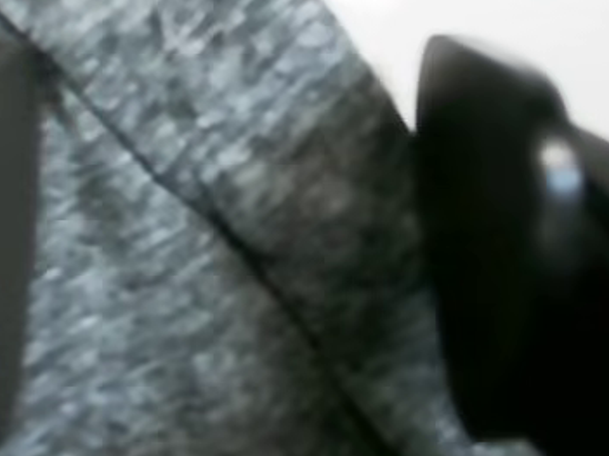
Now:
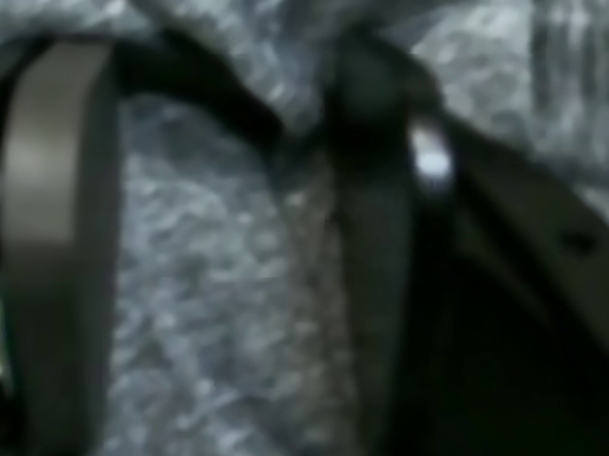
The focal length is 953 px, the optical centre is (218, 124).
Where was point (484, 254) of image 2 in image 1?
on the gripper
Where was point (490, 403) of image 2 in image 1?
on the gripper
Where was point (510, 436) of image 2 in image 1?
on the gripper
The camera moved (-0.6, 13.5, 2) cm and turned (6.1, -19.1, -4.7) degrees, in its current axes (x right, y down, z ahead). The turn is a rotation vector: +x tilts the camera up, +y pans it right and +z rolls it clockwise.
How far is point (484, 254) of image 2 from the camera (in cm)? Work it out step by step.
In image 1: it moves with the camera, so can't triangulate
Depth by eye ≈ 8.5 cm
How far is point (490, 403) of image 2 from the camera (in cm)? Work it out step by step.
In image 1: it moves with the camera, so can't triangulate
Depth by eye ≈ 8.4 cm
